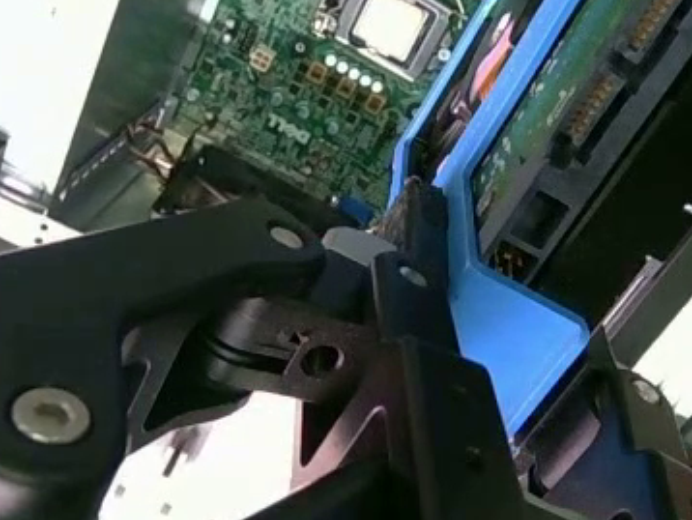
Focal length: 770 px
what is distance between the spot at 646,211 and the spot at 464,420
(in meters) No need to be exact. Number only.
0.06
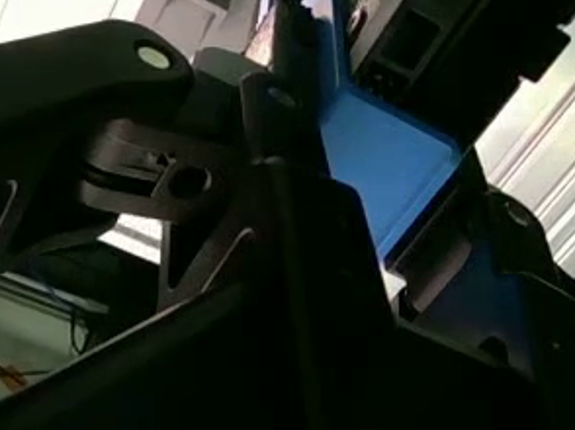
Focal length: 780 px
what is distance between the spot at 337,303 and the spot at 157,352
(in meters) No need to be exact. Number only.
0.02
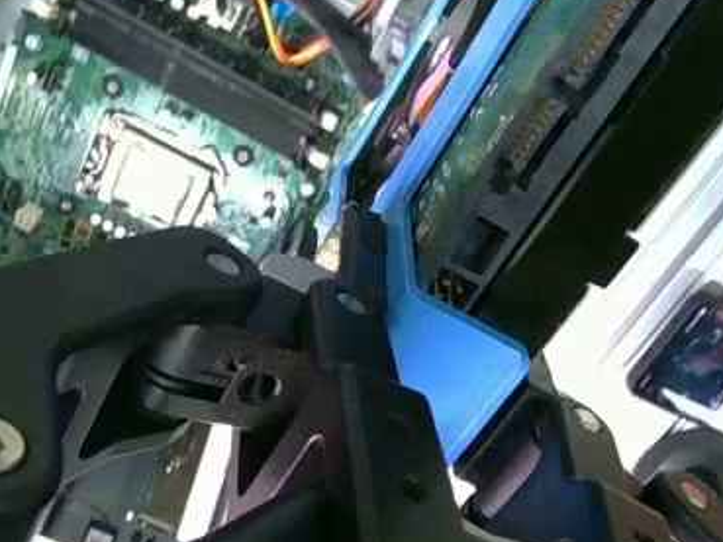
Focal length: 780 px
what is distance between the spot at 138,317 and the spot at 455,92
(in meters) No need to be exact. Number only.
0.09
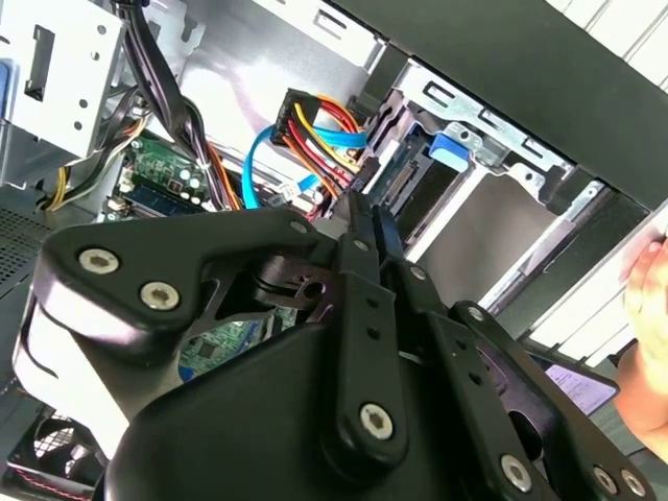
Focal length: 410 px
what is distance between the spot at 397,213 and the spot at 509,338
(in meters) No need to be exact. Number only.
0.10
